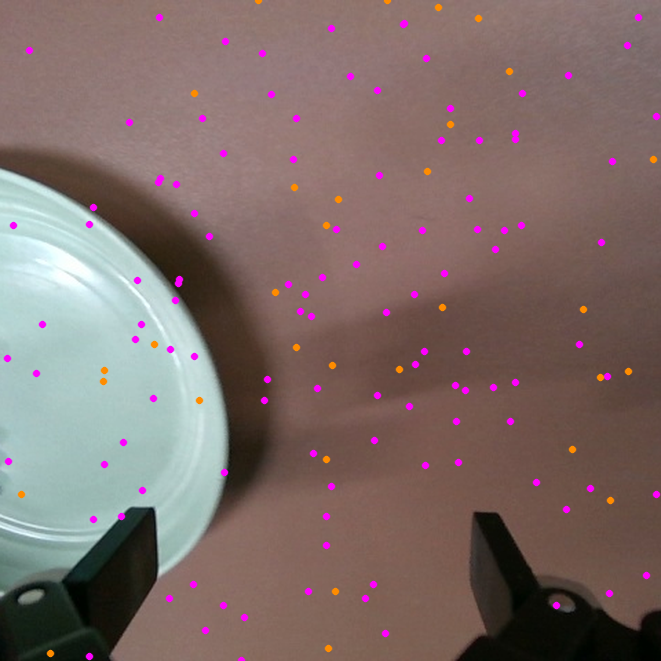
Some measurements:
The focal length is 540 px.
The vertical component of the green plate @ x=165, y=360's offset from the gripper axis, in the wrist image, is 2 inches up.
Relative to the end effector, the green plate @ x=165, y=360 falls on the left.
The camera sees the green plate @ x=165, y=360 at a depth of 9 inches.
